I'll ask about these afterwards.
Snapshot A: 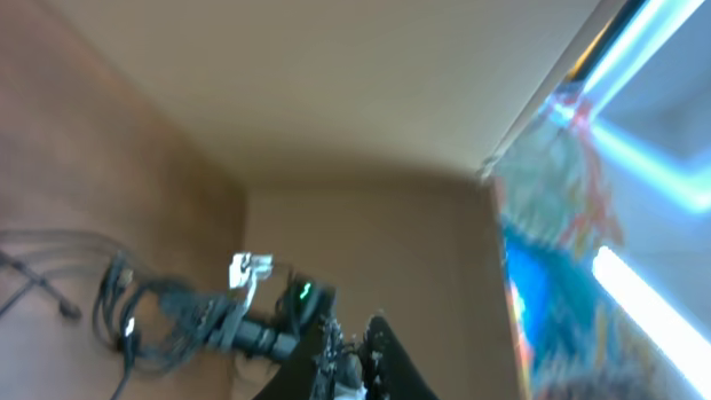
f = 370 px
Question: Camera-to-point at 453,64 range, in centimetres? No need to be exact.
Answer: 61 cm

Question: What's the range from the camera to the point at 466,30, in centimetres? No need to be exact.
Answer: 53 cm

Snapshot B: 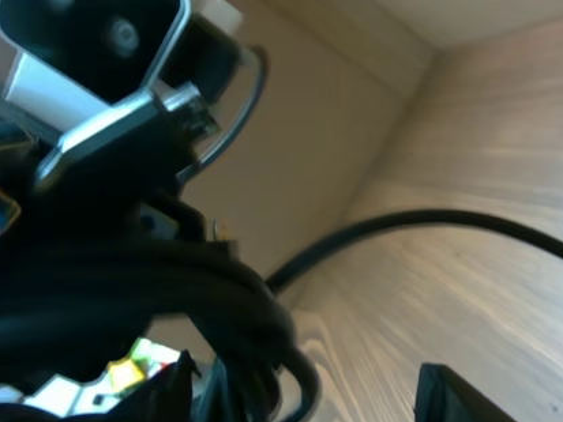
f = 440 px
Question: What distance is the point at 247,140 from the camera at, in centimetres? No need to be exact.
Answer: 84 cm

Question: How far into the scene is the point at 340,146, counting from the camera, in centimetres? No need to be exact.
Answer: 87 cm

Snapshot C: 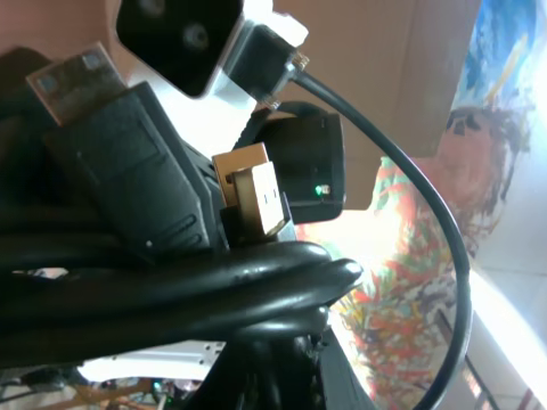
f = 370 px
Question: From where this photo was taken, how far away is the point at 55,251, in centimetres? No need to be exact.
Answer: 8 cm

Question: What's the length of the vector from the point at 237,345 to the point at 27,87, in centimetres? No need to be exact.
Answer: 10 cm

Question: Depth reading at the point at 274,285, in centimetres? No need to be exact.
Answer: 8 cm

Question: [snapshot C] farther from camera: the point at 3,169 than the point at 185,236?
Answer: Yes

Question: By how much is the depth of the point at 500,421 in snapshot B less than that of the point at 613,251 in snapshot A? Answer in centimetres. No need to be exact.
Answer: 244 cm

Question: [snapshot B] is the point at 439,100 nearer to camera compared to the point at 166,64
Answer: No

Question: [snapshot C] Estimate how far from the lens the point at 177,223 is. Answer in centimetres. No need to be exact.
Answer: 8 cm

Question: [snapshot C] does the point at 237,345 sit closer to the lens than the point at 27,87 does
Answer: Yes

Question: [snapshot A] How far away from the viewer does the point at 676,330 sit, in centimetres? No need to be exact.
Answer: 210 cm

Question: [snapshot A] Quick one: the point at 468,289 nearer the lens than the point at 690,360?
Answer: Yes

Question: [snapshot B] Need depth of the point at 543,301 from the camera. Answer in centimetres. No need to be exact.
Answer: 39 cm

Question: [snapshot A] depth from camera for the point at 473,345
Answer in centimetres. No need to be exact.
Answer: 101 cm

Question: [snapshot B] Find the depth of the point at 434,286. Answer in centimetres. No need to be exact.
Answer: 55 cm

